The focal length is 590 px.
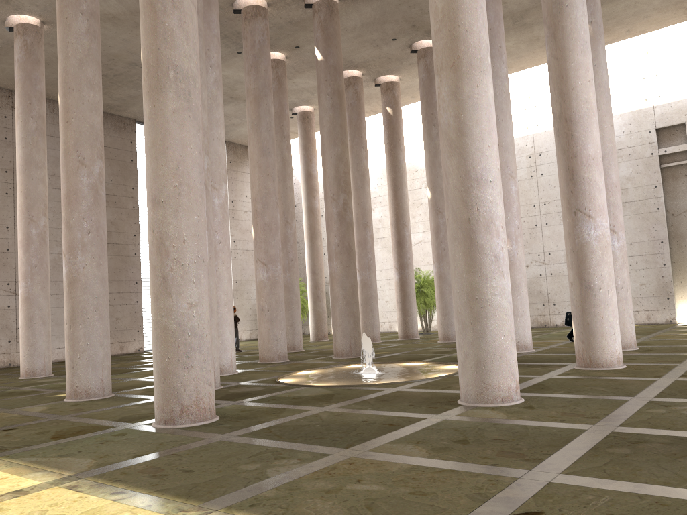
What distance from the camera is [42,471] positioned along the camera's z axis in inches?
229

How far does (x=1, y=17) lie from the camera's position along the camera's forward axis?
57.1 feet

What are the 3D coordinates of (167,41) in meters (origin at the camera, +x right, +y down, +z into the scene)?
(-2.40, -2.94, 8.12)

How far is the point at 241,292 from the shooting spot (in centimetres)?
3102

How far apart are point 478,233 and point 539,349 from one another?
860 cm

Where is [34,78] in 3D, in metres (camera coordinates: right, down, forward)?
(-9.04, -5.25, 17.41)

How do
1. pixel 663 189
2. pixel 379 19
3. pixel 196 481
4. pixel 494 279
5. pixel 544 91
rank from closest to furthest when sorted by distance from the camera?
pixel 196 481 → pixel 494 279 → pixel 379 19 → pixel 663 189 → pixel 544 91

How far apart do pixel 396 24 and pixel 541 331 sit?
12.3 metres

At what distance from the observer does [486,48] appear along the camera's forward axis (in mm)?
8280

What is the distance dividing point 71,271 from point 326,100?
8.79 metres

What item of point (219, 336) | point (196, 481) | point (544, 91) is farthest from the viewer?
point (544, 91)

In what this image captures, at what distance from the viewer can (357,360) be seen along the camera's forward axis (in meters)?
15.5

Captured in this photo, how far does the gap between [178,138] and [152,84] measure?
0.84m

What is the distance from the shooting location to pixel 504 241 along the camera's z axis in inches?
318

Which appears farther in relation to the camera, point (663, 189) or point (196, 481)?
point (663, 189)

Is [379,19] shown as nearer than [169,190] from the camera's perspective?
No

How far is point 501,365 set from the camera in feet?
25.6

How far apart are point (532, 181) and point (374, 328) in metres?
9.56

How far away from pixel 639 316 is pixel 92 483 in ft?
72.4

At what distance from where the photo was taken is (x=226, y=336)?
14.0 m

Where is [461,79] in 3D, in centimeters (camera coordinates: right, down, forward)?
(161, -243, 813)

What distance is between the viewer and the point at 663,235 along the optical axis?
22272 mm
